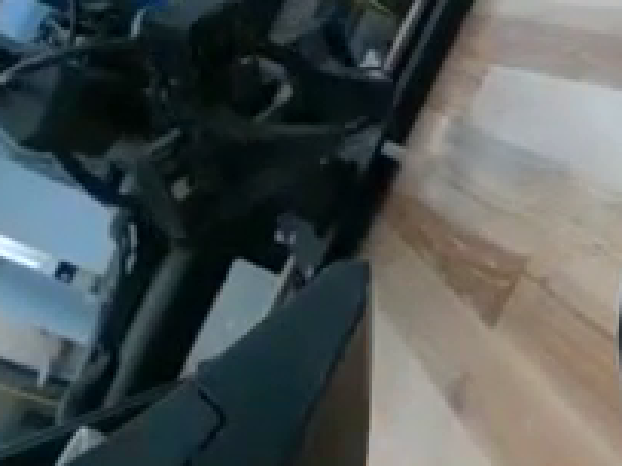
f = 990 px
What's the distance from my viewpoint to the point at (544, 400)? The depth is 0.389 m.
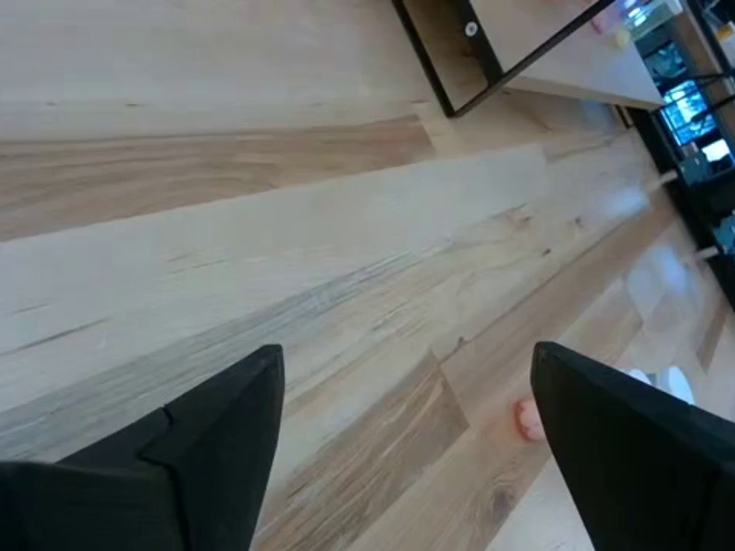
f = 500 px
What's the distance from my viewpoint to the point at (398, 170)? The depth is 0.272 m.
